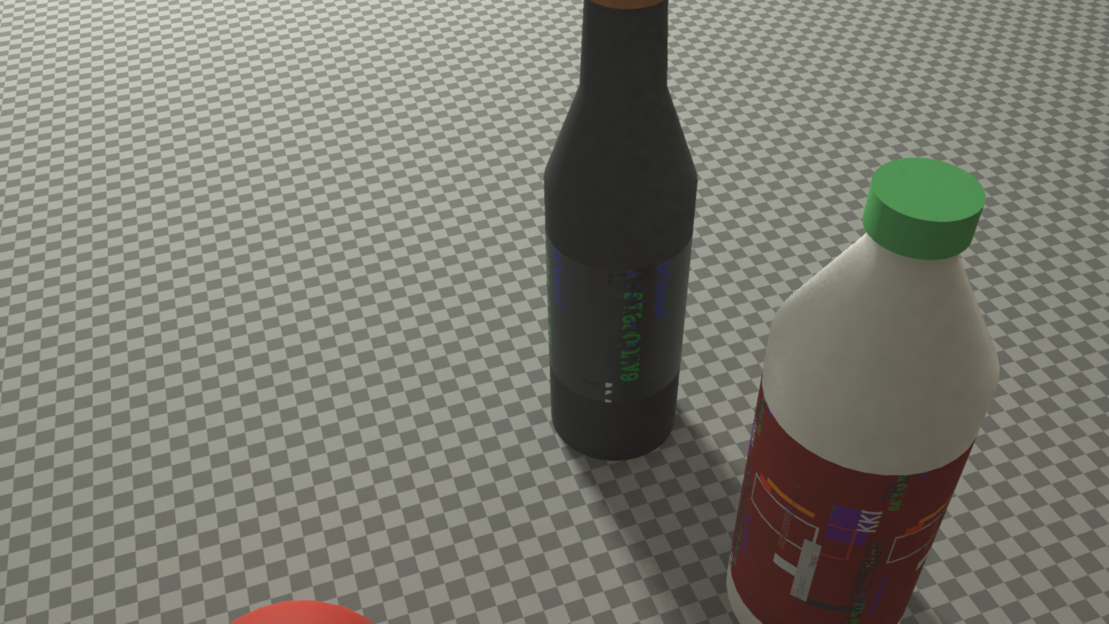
Tell me the distance from the camera to the point at (851,486). Roughly is fine. Reply in plain English.
Answer: Maybe 12 inches.
how far away is the bottle @ (866,411) from the camera in this shot
Roughly is fine. Reply in plain English.
Answer: Around 11 inches.
In terms of distance to the camera, which is greater: the point at (756,540) or the point at (731,513)? Reply in plain English.
Answer: Looks like the point at (731,513).
Where along the depth axis is the point at (610,318), counting from the camera? Roughly is fine. Reply in plain English.
Answer: 16 inches or so.
